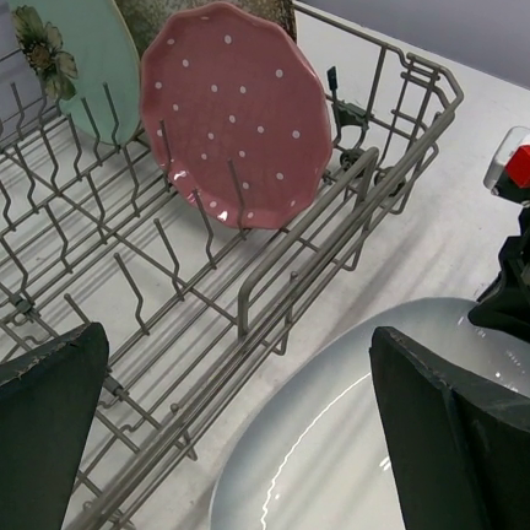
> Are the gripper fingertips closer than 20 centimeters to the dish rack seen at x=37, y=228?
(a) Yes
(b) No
b
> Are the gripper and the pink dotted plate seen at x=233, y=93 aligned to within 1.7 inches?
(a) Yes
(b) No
b
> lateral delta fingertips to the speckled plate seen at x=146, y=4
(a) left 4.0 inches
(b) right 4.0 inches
a
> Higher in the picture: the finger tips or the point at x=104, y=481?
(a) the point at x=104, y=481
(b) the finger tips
b
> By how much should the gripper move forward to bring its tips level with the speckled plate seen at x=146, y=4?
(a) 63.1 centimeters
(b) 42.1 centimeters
b
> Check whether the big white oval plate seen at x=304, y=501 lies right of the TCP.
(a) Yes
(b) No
a
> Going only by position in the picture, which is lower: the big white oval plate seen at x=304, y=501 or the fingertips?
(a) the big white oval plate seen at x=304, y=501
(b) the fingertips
a
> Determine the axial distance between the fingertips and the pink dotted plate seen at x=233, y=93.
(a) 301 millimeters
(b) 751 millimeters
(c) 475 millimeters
a
